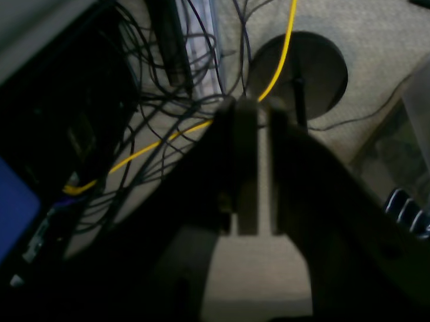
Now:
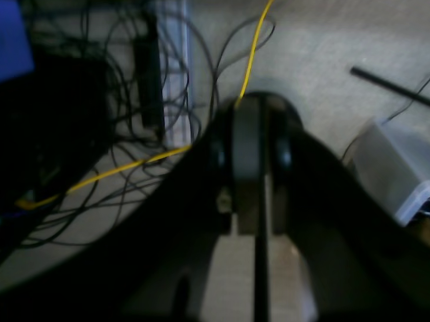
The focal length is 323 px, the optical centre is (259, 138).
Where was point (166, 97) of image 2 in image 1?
[190, 53]
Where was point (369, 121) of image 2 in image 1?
[427, 56]
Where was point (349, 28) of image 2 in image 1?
out of view
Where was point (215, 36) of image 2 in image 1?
out of view
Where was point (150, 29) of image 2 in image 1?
out of view
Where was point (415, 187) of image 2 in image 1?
out of view
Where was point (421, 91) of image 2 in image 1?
out of view
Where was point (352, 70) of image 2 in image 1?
out of view
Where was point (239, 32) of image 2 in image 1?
out of view
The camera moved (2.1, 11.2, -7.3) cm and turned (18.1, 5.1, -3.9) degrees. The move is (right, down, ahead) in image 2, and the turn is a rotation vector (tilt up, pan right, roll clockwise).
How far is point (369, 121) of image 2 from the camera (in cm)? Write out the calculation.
In image 1: (427, 56)
Lens distortion: small
Without the rotation = (427, 56) rotated by (-18.1, -5.1, 3.9) degrees = (390, 171)
Parallax in y = 171 − 121 = 50 px
Pixels from centre = 171 − 138 = 33 px
Depth = (focal length × move down − pixels from centre × move ahead) ÷ parallax = (323 × 11.2 − 33 × (-7.3)) ÷ 50 = (3617.6 − (-240.9)) ÷ 50 = 3858.5 ÷ 50 = 77.2 cm
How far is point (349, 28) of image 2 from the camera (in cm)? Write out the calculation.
In image 1: out of view, so can't triangulate
Estimated depth ≈ 67.8 cm
